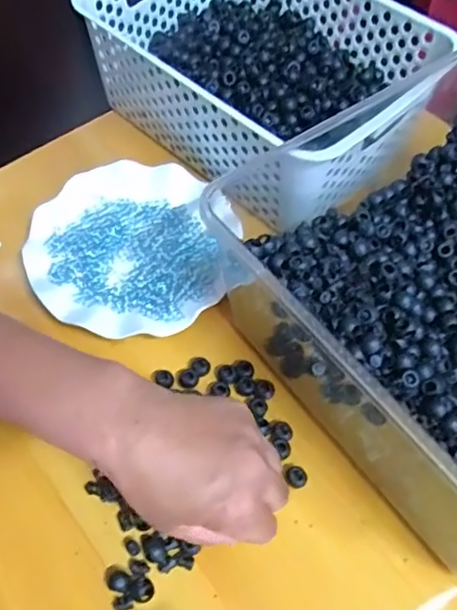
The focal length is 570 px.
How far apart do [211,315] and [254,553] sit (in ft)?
0.592

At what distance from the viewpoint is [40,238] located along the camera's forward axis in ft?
1.630

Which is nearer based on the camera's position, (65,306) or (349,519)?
(349,519)

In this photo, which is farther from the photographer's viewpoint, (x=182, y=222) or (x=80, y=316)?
(x=182, y=222)

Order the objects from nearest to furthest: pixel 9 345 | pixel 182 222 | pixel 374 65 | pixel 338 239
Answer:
pixel 9 345
pixel 338 239
pixel 182 222
pixel 374 65

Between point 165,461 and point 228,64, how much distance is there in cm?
41.9

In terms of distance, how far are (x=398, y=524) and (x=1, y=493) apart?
10.94 inches

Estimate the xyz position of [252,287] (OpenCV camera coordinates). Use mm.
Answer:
(19, -13, 466)

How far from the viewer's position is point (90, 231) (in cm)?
50.7

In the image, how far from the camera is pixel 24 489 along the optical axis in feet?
1.297

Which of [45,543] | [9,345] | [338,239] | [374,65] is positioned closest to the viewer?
[9,345]

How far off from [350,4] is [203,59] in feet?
0.479

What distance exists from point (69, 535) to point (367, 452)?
0.211m

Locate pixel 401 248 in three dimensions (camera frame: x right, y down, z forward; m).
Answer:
(0.138, -0.044, 0.474)

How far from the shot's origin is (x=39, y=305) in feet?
1.530

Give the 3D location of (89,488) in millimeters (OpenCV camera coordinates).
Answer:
(-100, 133, 398)

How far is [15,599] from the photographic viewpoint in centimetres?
36.2

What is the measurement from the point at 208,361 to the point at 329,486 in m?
0.131

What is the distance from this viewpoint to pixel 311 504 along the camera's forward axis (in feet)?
1.312

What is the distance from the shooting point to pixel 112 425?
0.315m

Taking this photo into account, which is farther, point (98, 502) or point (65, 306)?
point (65, 306)

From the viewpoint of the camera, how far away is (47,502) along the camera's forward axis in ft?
1.288

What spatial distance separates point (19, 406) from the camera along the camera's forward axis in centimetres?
31.8
